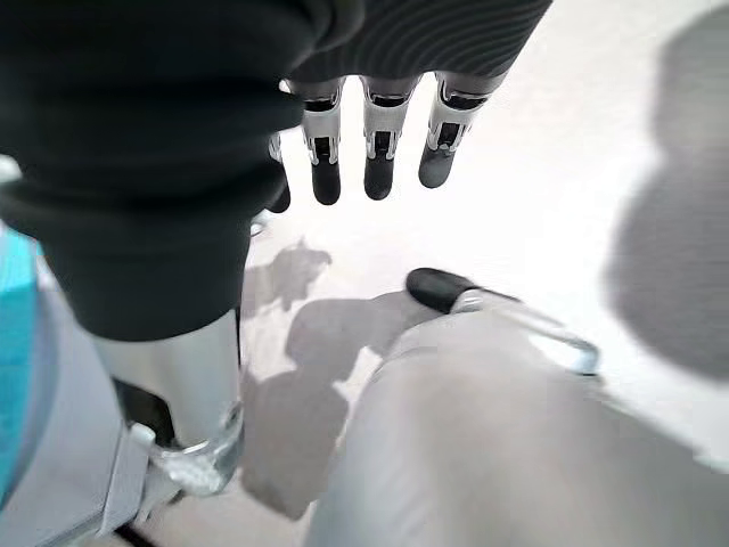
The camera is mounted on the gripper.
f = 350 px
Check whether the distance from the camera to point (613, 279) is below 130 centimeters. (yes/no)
yes

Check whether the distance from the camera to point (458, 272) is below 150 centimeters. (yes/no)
yes

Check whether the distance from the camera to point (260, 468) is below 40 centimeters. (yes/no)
no

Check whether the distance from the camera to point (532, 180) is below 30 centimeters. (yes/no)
no

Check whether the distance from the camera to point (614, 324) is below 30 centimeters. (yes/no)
no

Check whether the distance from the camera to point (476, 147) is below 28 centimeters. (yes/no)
no

